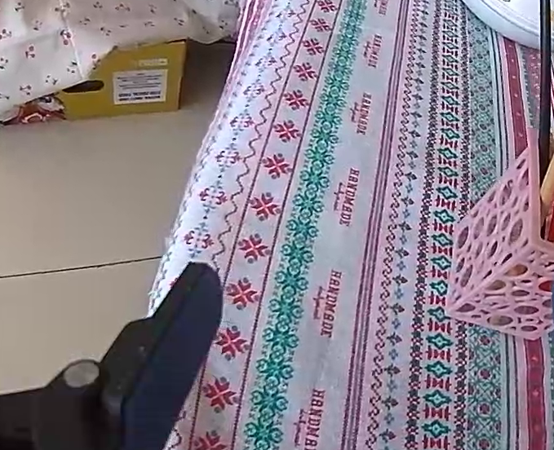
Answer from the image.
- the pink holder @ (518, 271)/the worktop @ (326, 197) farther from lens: the worktop
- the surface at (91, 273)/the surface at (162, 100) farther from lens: the surface at (162, 100)
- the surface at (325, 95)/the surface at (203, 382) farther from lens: the surface at (325, 95)
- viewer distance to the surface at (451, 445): 24.7 centimeters
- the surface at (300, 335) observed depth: 26.4 centimeters
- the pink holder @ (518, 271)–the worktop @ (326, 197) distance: 12.4 centimeters
